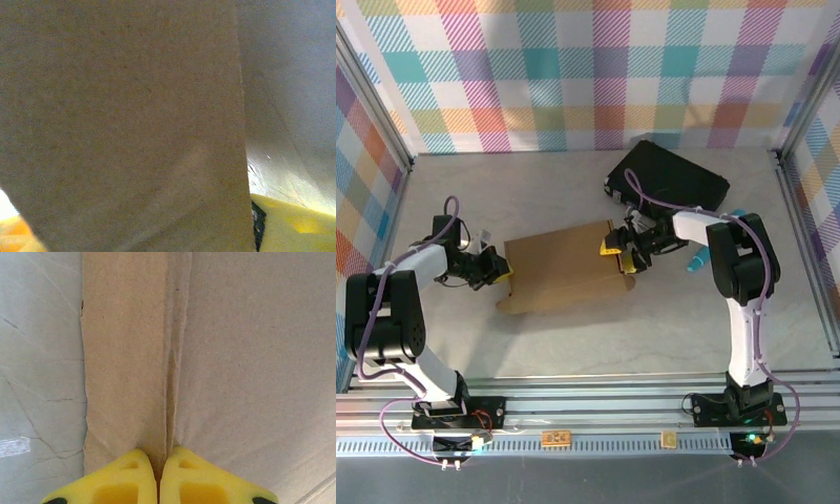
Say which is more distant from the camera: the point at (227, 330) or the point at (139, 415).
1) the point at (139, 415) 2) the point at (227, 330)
2) the point at (227, 330)
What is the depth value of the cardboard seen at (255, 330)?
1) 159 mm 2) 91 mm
1) 159 mm
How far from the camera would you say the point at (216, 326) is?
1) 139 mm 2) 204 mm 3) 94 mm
1) 139 mm
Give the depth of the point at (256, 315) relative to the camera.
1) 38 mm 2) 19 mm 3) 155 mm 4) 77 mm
3) 155 mm
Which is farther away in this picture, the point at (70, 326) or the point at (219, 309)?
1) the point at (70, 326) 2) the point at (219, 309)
2) the point at (219, 309)
